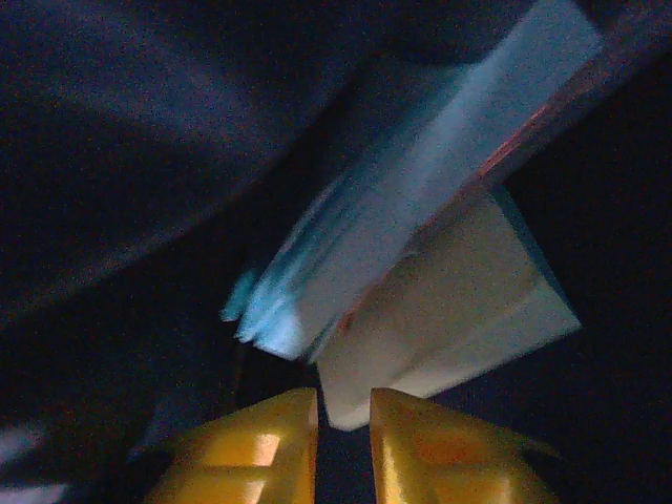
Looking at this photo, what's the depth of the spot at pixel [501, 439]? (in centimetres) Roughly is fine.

7

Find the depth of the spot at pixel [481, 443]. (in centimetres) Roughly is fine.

7

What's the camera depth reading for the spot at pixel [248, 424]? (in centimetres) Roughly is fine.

7

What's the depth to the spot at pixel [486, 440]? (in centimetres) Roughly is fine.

7

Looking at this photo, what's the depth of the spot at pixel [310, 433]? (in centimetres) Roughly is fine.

7

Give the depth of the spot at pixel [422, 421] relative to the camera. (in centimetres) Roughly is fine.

7

